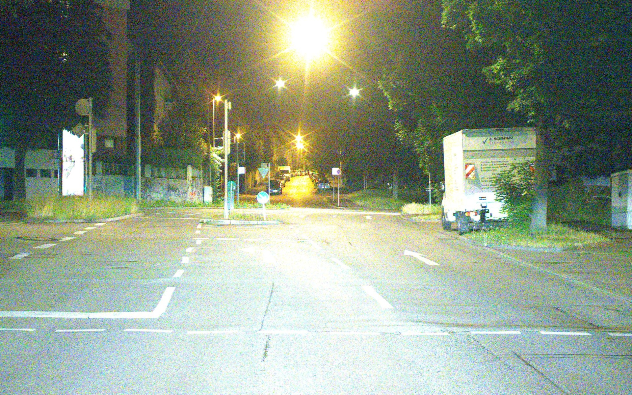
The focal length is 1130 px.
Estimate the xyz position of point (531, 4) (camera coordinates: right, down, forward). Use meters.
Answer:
(5.05, -4.37, 26.20)

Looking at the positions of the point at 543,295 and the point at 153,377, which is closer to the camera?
the point at 153,377

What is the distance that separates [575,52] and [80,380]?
25562mm

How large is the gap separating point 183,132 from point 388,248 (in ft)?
166

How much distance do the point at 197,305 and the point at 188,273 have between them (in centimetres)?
442

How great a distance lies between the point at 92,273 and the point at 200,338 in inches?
297

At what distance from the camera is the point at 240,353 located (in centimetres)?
1019

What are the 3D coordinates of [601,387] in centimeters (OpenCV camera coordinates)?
(219, 147, 860)

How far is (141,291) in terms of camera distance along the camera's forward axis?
1559 cm

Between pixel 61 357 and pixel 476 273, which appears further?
pixel 476 273

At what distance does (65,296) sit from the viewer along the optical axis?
48.5ft

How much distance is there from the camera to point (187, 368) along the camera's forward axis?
9.31 m

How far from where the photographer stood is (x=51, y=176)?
63561mm

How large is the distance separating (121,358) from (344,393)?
7.76ft

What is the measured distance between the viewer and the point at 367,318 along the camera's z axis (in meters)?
13.0

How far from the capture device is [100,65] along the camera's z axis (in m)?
51.6

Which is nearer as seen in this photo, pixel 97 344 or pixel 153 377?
pixel 153 377

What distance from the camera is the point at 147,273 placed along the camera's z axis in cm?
1846

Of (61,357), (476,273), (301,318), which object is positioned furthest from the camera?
(476,273)

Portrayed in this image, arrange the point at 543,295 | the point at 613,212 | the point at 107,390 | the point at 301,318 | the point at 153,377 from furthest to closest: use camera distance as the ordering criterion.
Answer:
the point at 613,212 > the point at 543,295 > the point at 301,318 > the point at 153,377 > the point at 107,390

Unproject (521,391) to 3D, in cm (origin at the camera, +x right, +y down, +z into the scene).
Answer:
(155, 147, 840)

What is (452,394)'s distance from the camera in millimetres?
8234

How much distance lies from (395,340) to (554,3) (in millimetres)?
16468
